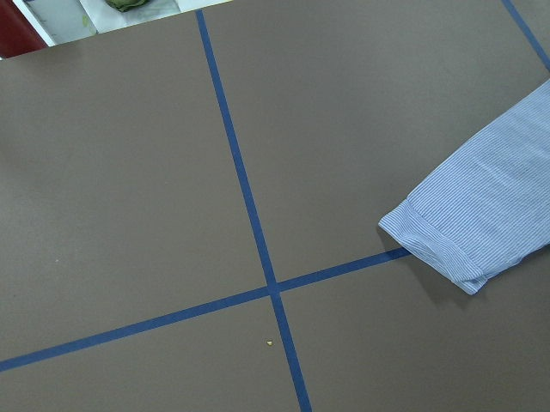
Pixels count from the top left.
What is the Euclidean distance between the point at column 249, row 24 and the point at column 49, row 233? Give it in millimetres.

Roughly 364mm in a straight line.

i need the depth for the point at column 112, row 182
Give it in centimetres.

Roughly 46.8cm.

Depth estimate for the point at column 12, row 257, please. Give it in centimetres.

Looks like 44.2cm.

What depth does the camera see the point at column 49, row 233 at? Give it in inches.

Depth: 17.7in.

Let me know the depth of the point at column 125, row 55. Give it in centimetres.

The camera is 53.3cm from the point at column 125, row 55.

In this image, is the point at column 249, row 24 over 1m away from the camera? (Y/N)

N

